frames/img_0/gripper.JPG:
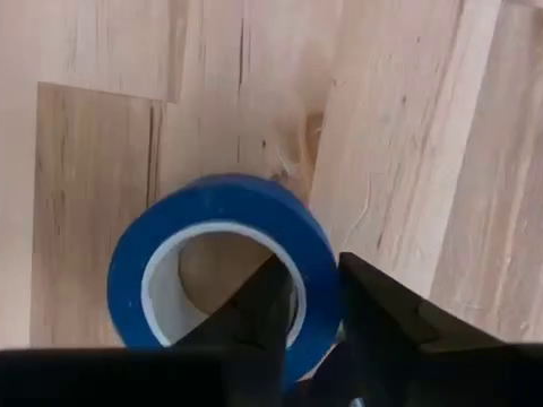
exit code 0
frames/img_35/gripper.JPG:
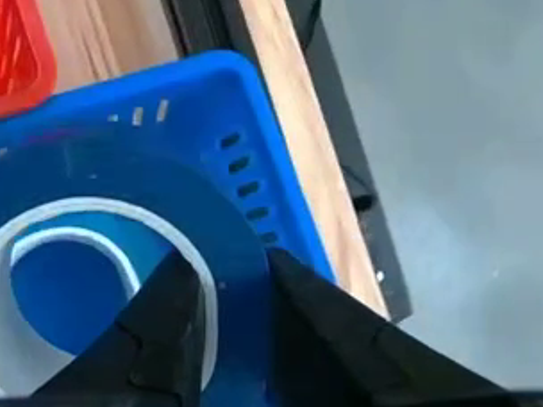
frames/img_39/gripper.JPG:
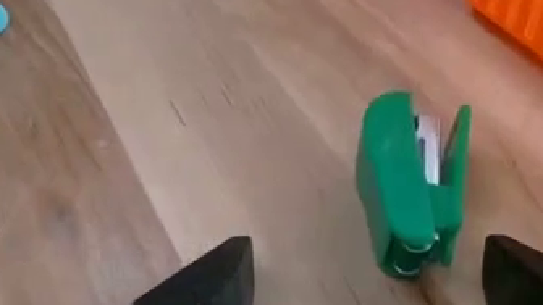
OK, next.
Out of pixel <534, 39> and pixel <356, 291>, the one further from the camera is pixel <534, 39>.
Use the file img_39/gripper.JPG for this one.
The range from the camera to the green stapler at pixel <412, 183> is 0.105 meters.
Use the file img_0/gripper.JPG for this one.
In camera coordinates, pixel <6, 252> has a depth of 0.123 meters.
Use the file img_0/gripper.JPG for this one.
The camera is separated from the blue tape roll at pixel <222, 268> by 0.119 meters.
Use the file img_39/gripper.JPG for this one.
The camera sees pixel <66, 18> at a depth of 0.168 meters.
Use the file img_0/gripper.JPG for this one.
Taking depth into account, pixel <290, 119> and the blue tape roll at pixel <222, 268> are 0.052 meters apart.
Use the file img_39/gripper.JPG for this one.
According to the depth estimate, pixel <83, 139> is 0.138 meters from the camera.
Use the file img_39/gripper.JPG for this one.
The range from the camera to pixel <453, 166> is 0.109 meters.
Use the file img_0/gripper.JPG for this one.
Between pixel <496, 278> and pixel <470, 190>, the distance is 0.031 meters.
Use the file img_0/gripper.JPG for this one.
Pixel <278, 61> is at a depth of 0.107 meters.
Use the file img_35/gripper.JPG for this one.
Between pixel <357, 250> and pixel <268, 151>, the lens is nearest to pixel <268, 151>.
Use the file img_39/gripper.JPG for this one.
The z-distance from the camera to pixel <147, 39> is 0.160 meters.
